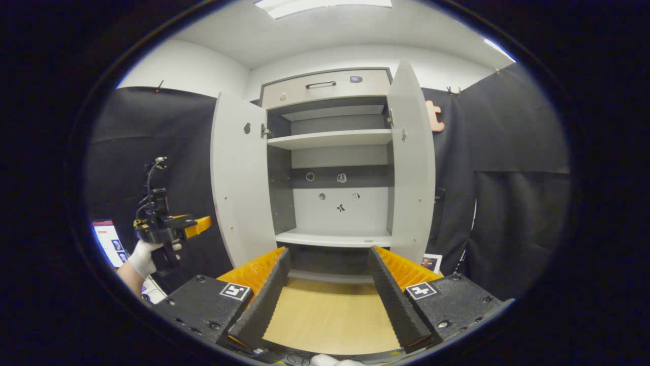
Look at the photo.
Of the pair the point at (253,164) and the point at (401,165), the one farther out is the point at (253,164).
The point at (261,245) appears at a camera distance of 0.537 meters.
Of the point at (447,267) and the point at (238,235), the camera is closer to the point at (238,235).
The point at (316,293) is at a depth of 0.697 meters.
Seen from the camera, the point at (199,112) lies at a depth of 0.774 meters.
